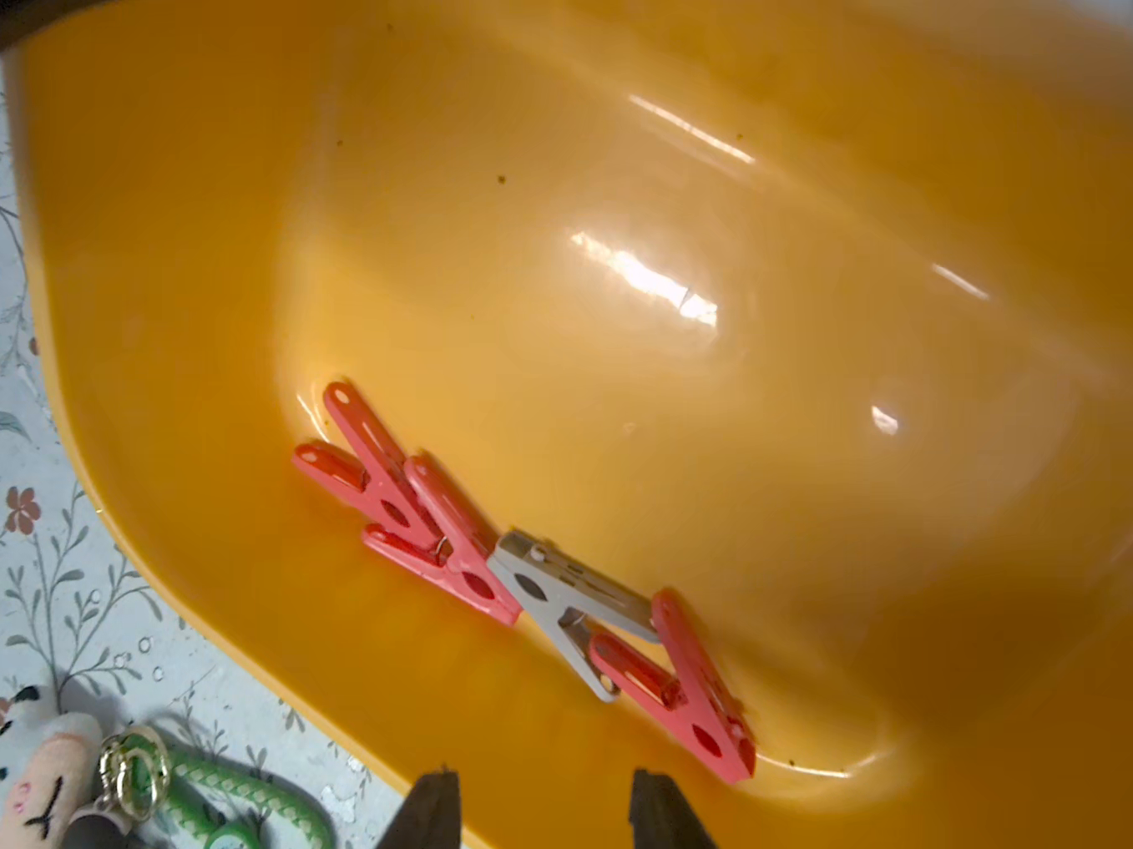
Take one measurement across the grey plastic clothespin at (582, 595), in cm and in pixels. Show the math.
Physical span ~ 2.4 cm
Edge pixels: (544, 630), (604, 576)
Span in the image = sqrt((604 - 544)**2 + (630 - 576)**2) = 81 px
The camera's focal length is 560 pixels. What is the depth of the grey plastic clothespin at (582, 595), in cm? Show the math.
Distance = focal length * physical span / span in the image = 560 * 2.4 / 81 = 16.6 cm
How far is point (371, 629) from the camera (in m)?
0.164
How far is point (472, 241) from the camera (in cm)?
14.8
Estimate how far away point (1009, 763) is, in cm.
13.0
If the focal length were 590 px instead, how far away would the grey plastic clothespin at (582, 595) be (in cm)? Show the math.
Distance = focal length * physical span / span in the image = 590 * 2.4 / 81 = 17.5 cm
